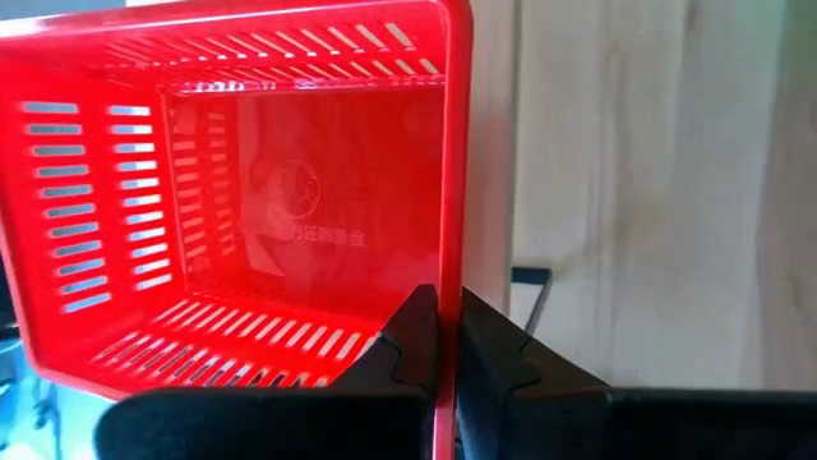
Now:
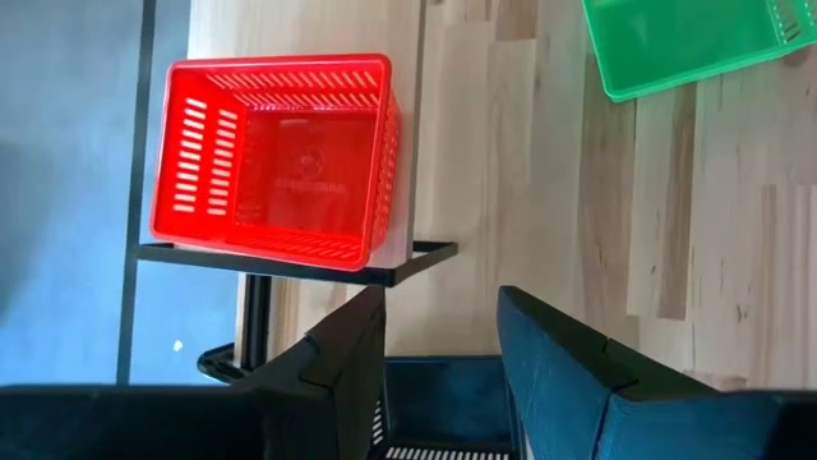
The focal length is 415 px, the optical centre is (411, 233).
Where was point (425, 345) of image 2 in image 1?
hidden
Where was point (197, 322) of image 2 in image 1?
hidden
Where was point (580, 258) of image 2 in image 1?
[759, 299]
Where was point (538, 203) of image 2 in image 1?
[685, 211]
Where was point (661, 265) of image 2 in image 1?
out of view
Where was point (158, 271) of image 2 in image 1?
hidden
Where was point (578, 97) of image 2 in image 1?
[770, 26]
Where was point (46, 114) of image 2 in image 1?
hidden
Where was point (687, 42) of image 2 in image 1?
out of view
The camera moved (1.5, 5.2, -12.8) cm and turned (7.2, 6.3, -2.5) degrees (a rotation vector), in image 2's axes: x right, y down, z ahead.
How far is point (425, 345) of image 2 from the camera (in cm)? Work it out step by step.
In image 1: hidden, so can't triangulate
Estimated depth: about 41.1 cm
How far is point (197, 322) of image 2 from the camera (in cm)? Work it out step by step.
In image 1: hidden, so can't triangulate
Estimated depth: about 161.6 cm
